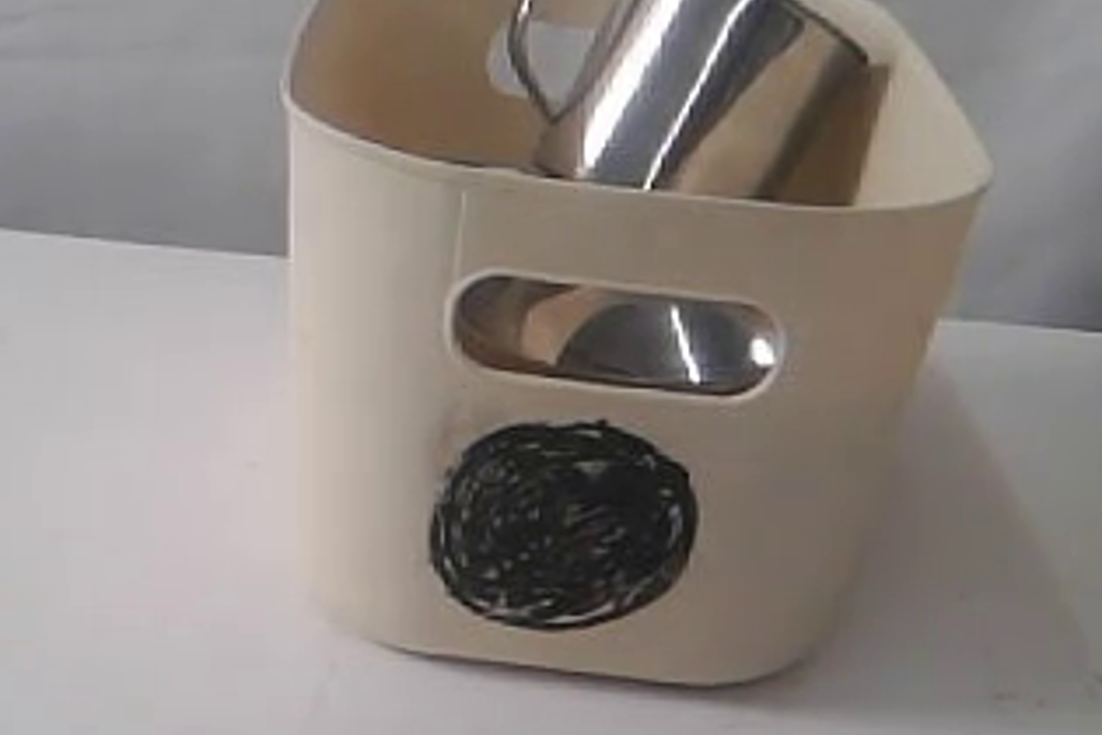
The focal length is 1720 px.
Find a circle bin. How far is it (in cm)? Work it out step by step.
Position in the image: (505, 516)
Edges: (290, 277), (923, 353)
Span in pixels = √((923 − 290)² + (353 − 277)²) = 638 px
True span ≈ 15.7 cm
Depth = focal length × true span ÷ span in pixels = 1720 × 15.7 ÷ 638 = 42.3 cm
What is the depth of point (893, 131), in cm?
51.4
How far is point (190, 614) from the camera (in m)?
0.48
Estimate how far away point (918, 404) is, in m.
0.65
